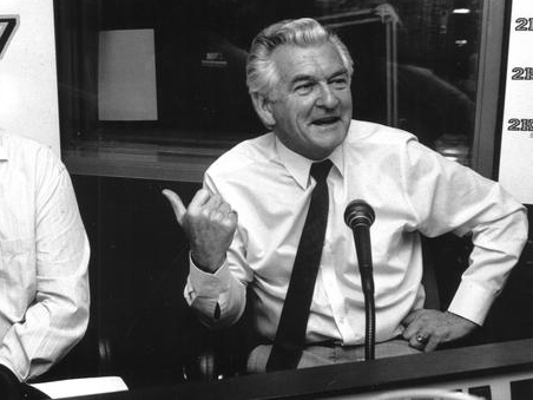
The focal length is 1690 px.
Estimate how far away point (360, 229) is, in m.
3.329
